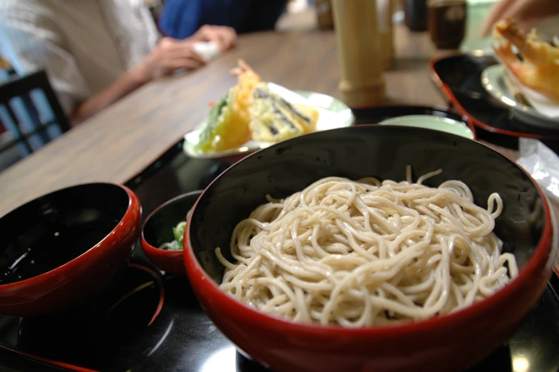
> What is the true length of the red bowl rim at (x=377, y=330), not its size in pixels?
Approximately 151mm
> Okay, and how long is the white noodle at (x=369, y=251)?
Approximately 165mm
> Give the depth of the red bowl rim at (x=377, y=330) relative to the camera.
Approximately 203mm
